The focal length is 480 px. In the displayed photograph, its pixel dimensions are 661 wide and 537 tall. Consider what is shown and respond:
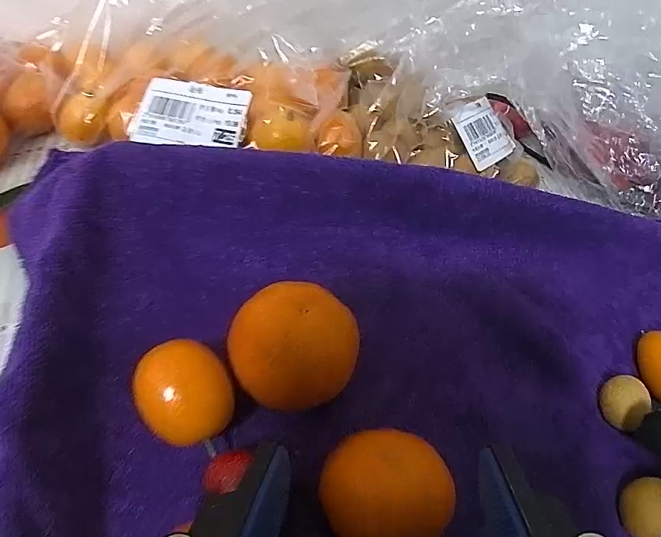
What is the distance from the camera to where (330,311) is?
0.500 feet

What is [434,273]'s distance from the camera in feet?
0.710

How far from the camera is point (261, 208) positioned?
19.8 centimetres

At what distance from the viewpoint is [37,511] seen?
0.100m

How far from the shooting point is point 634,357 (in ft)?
0.692

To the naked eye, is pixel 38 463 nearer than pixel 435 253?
Yes

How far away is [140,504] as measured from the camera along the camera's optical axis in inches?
5.15

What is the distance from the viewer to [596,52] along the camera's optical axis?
0.259 m

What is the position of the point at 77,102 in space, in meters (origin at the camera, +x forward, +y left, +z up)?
(0.220, 0.137, 0.092)

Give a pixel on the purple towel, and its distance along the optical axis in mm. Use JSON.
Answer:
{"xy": [392, 275], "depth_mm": 211}

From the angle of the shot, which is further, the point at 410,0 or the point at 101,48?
the point at 410,0

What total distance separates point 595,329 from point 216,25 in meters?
0.259

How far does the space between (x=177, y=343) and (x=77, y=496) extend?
5.8 cm

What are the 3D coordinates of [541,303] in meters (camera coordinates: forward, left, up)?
(0.220, -0.104, -0.016)

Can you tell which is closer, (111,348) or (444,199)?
(111,348)

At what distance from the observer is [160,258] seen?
0.595ft

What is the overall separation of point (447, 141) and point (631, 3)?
0.514 ft

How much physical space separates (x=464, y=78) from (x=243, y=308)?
0.192 metres
